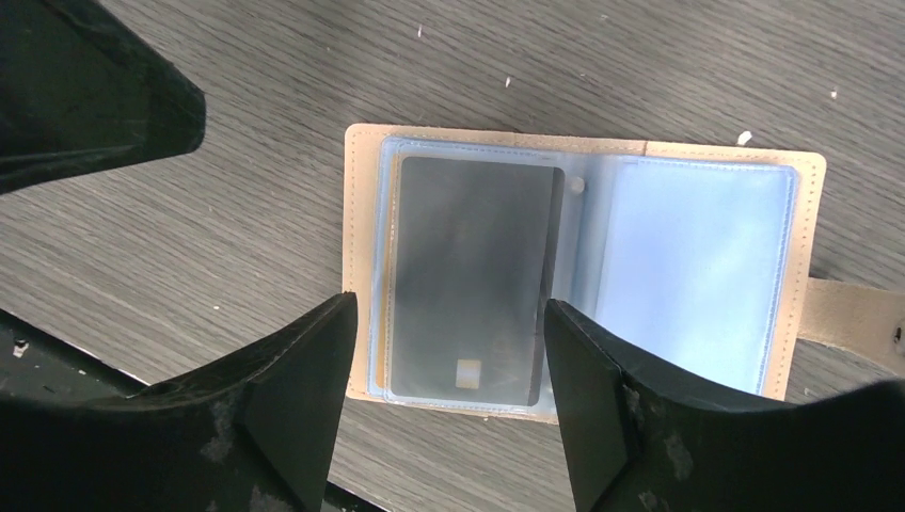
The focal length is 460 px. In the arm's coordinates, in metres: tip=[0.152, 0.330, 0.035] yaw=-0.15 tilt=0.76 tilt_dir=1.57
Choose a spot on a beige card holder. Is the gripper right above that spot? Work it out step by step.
Beige card holder: at (843, 315)
Where the gripper would land: (452, 298)
Gap right in the picture: about 0.133 m
Gap up in the picture: about -0.002 m
Picture right, in the arm's axes = (cos(yaw), sin(yaw)) = (cos(-0.15), sin(-0.15)) = (0.989, -0.149)
Picture up, in the arm's axes = (-sin(yaw), cos(yaw)) = (0.149, 0.989)
Move = gap right * picture right + gap up * picture up = 0.133 * (0.989, -0.149) + (-0.002) * (0.149, 0.989) = (0.131, -0.022) m
Goal = tip + move = (0.152, 0.330) + (0.131, -0.022) = (0.283, 0.308) m
Distance to move = sqrt(0.131^2 + (-0.022)^2) = 0.133 m
Lined up (within 0.02 m)? 0.133 >= 0.02, so no
